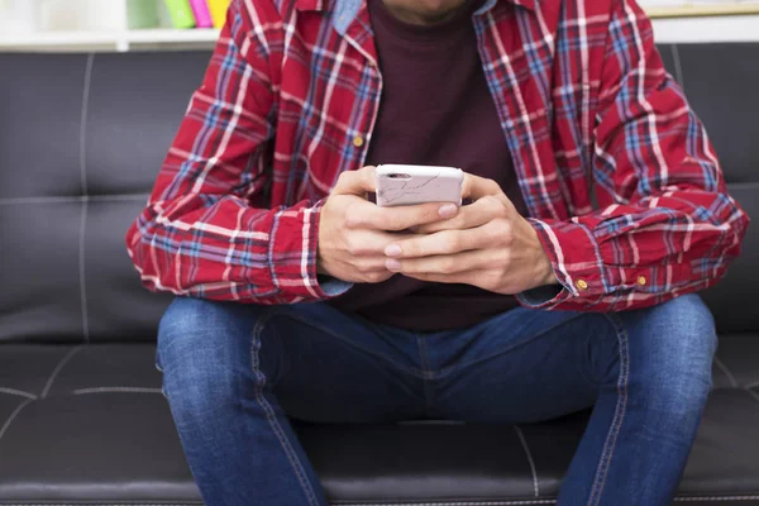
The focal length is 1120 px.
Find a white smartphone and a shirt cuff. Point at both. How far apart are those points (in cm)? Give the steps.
White smartphone: at (418, 185), depth ≈ 92.8 cm
Shirt cuff: at (300, 257), depth ≈ 101.9 cm
Offset across the image ≈ 12.0 cm
Depth offset = 101.9 − 92.8 = 9.1 cm
Straight-line distance = √(offset across the image² + depth offset²) = √(12.0² + 9.1²) = 15.1 cm
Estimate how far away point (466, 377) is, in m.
1.143
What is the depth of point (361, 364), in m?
1.131
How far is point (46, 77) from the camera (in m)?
1.479
